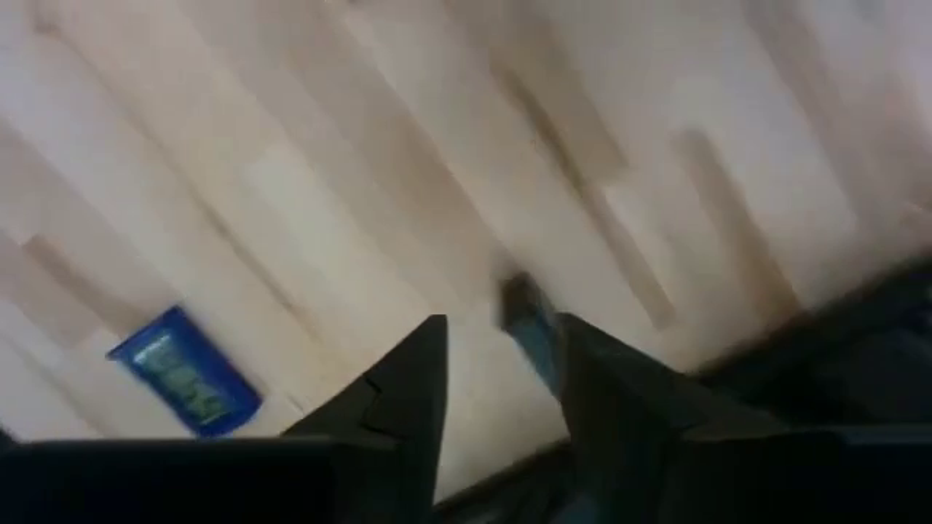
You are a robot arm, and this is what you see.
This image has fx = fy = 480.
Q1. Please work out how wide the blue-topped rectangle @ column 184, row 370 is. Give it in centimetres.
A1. 3.7

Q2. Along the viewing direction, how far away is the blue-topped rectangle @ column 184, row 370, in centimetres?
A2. 21.8

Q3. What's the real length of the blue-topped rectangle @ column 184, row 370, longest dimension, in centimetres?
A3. 6.5

